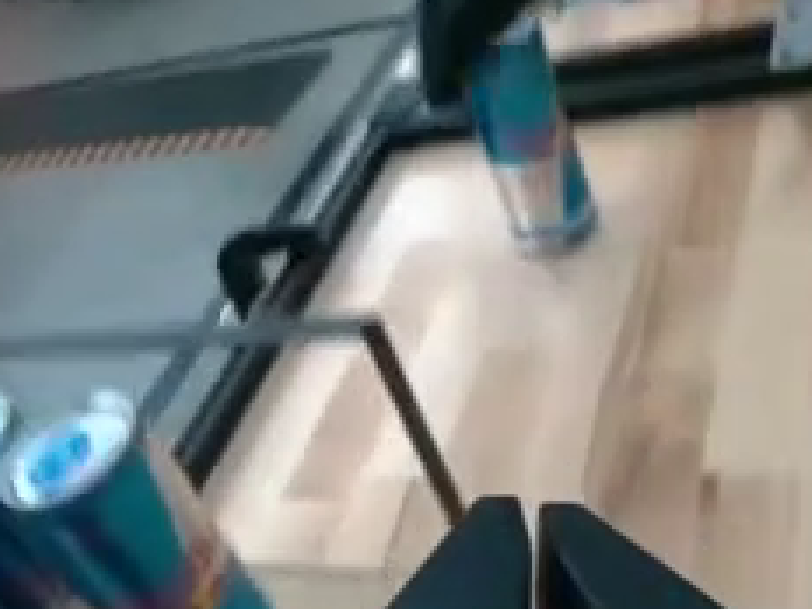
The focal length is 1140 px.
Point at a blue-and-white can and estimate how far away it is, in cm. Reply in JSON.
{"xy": [526, 138], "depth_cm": 63.1}
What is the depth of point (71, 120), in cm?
355.9
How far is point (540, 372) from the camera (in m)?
0.601
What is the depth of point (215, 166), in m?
2.939
